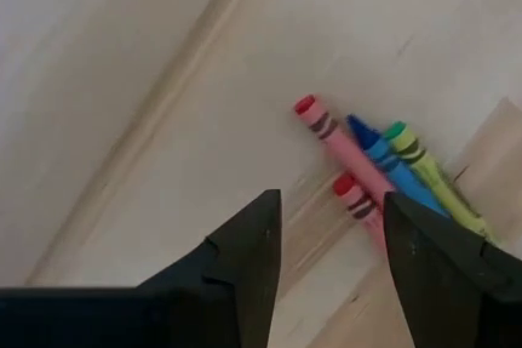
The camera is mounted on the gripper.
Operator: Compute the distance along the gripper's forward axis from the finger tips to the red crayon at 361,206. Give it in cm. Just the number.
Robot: 2.4
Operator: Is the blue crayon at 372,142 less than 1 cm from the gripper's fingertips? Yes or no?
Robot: No
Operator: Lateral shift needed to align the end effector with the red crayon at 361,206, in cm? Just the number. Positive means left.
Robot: -1.2
